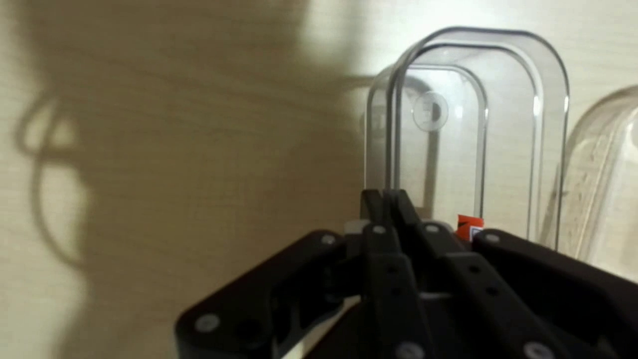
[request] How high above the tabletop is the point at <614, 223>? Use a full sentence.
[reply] Measured up from the tabletop, the point at <614, 223> is at 0.0 cm.
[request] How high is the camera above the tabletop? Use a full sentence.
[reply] The camera is 25.2 cm above the tabletop.
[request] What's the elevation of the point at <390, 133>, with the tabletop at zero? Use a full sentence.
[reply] Measured up from the tabletop, the point at <390, 133> is at 9.5 cm.
